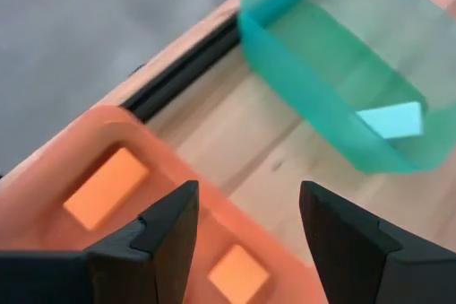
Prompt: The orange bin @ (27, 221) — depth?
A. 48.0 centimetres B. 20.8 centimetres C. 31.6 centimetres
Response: B.

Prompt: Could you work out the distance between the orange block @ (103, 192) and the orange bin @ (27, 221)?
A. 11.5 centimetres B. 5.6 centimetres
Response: B.

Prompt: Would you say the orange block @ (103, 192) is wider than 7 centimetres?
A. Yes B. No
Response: B.

